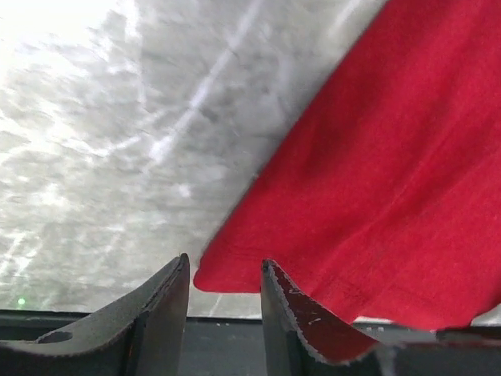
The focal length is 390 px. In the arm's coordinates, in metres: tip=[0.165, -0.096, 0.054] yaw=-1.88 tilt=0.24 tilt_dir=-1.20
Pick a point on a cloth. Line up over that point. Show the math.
Cloth: pixel (406, 202)
Going straight down, the gripper lands at: (208, 187)
Offset right in the picture: about 0.095 m
Offset up in the picture: about -0.008 m
Picture right, in the arm's axes = (cos(yaw), sin(yaw)) = (cos(-1.88), sin(-1.88)) = (-0.304, -0.953)
Picture up, in the arm's axes = (-sin(yaw), cos(yaw)) = (0.953, -0.304)
Move = offset right * picture right + offset up * picture up = 0.095 * (-0.304, -0.953) + (-0.008) * (0.953, -0.304) = (-0.037, -0.088) m
New position = tip + move = (0.165, -0.096) + (-0.037, -0.088) = (0.128, -0.184) m
Distance to move = sqrt((-0.037)^2 + (-0.088)^2) = 0.095 m
Lined up before moving (within 0.02 m)? 0.095 >= 0.02, so no
